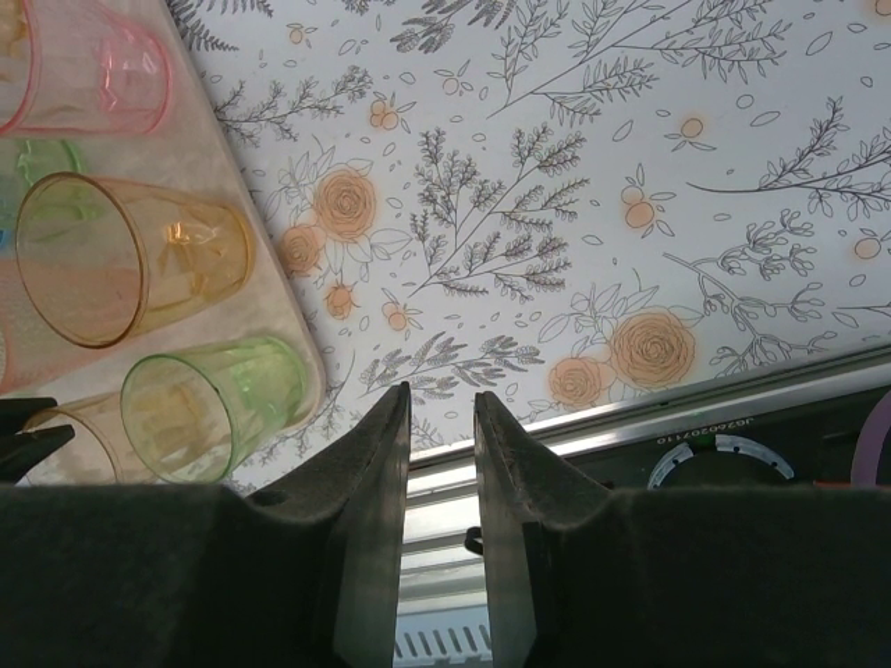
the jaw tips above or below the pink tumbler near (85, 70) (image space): below
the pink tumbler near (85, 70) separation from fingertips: 25 cm
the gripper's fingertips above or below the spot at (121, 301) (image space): below
